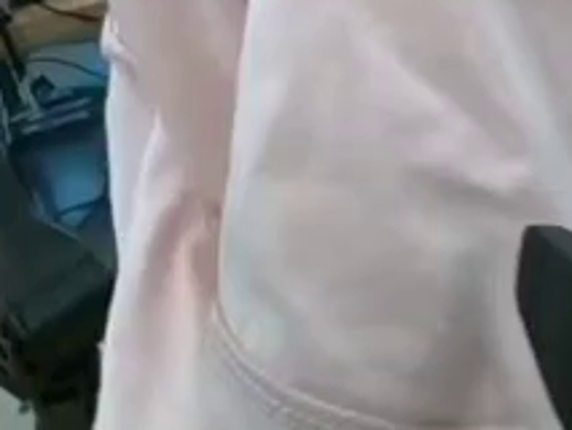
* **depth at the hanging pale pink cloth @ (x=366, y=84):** 12.4 centimetres
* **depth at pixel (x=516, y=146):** 12.8 centimetres
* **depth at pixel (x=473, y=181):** 12.8 centimetres
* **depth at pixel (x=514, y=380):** 13.7 centimetres
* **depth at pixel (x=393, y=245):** 12.9 centimetres
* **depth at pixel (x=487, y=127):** 12.7 centimetres
